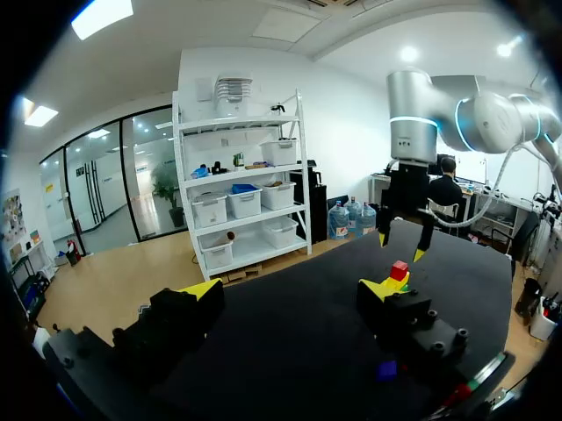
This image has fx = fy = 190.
Which one is deeper in the image, the point at 399,141 or the point at 252,103?

point at 252,103

Which one is deeper in the image, the point at 384,132 or the point at 233,349?

point at 384,132

Which one is deeper in the image, the point at 314,173 or the point at 284,372?

point at 314,173

